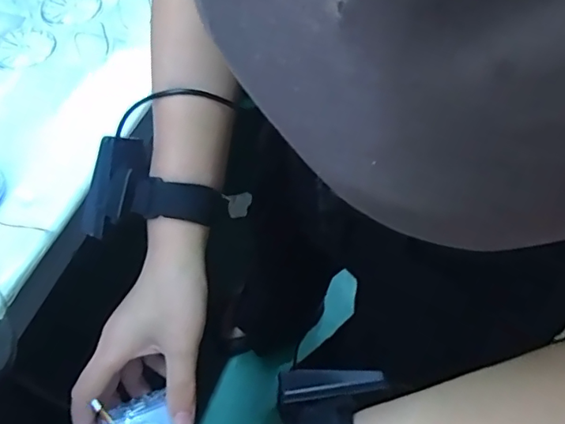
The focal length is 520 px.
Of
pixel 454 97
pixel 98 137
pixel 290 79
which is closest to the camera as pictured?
pixel 454 97

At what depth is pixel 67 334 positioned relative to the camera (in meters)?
0.443

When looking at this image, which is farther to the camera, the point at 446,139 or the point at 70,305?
the point at 70,305

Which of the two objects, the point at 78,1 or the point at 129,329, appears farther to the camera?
the point at 78,1

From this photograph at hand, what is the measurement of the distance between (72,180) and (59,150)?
3.0cm

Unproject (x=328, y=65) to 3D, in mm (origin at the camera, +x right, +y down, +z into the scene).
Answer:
(15, -51, 181)

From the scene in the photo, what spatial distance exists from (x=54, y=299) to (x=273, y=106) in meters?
0.319

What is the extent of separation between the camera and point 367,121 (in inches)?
6.99

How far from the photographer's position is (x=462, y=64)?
141 mm

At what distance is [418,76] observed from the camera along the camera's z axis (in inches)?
6.03

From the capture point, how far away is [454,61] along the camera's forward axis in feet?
0.466

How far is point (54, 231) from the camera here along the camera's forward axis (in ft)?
1.295

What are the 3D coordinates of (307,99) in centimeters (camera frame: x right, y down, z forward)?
(0.9, -4.3, 19.6)

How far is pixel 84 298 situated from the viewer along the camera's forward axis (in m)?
0.455

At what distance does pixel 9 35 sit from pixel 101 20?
0.085 meters

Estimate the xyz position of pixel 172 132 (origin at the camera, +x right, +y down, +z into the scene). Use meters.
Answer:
(-0.071, -0.052, 0.327)

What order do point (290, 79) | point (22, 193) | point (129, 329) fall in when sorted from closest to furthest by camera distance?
point (290, 79), point (129, 329), point (22, 193)

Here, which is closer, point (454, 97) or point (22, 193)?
point (454, 97)

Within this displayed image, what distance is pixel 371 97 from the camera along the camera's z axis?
0.564 ft

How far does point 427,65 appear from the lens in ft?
0.489

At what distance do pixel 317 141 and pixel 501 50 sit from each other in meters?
0.084

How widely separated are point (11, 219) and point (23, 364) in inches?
4.77

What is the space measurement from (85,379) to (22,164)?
0.223 m
